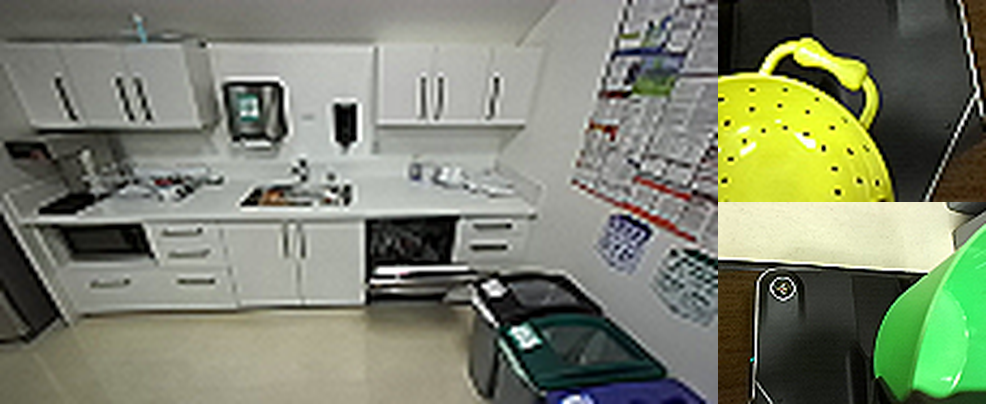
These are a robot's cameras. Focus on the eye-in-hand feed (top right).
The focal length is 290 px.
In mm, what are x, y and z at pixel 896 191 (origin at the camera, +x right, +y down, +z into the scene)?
(58, 118, 382)

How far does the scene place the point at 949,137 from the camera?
0.38m

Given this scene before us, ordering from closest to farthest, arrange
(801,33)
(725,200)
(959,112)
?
(725,200)
(959,112)
(801,33)

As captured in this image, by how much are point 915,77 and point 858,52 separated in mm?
94

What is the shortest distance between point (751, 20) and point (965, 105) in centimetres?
42.4

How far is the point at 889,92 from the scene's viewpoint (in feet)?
1.35

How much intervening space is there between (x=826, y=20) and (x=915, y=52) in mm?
150

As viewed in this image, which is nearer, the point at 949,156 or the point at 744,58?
the point at 949,156

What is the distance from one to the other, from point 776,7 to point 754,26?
0.06 m

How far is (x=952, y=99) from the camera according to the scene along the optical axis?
0.39m

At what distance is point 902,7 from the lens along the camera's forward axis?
414mm

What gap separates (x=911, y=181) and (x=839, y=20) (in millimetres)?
261

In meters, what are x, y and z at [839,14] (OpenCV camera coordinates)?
(-0.020, -0.137, 0.444)

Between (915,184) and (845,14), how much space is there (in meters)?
0.27

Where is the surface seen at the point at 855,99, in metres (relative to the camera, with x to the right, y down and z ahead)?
(0.005, -0.003, 0.425)

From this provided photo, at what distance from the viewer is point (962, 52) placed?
388 mm

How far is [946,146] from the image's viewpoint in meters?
0.38

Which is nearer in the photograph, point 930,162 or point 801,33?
point 930,162

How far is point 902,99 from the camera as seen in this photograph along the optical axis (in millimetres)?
405

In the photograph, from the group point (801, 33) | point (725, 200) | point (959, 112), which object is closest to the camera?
point (725, 200)

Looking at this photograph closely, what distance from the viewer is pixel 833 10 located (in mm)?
448

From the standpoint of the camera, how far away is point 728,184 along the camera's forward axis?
15.7 cm

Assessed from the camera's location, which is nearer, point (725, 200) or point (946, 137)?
point (725, 200)
